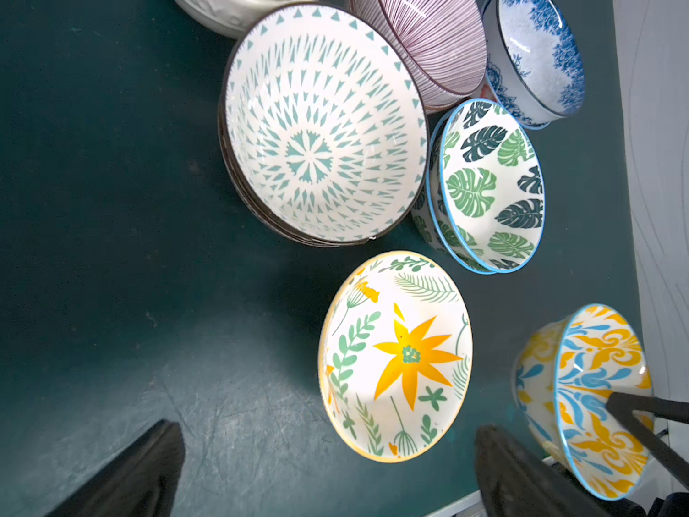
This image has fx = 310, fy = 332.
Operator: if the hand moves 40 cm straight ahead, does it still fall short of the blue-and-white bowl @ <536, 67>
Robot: no
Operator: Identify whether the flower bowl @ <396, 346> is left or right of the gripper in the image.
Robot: right
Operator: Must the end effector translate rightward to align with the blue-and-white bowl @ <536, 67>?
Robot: yes
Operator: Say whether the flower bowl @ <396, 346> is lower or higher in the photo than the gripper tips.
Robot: higher
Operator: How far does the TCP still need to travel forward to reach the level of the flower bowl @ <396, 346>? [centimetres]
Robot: 11.9 cm
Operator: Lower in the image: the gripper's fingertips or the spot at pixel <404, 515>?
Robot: the spot at pixel <404, 515>
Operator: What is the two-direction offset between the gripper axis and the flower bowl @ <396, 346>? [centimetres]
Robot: right: 5.0 cm; down: 6.6 cm
